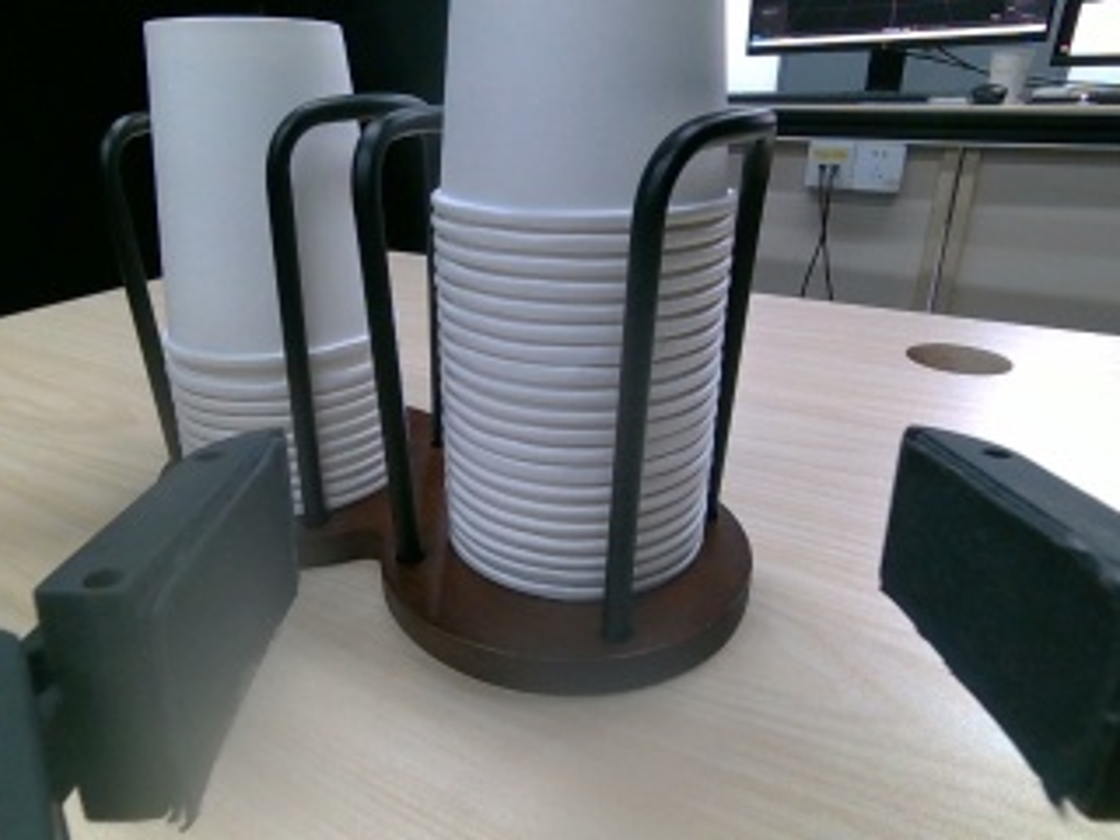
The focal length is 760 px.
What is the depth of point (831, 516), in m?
0.254
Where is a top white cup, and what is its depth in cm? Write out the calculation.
Position in the image: (579, 78)
Endpoints: (446, 105), (722, 105)
Size in pixels = 722 - 446 = 276 px
Real size ≈ 6.0 cm
Distance from the camera = focal length · real size / size in pixels = 760 · 6.0 / 276 = 16.5 cm
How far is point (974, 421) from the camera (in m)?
0.321
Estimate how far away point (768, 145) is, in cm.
18.2
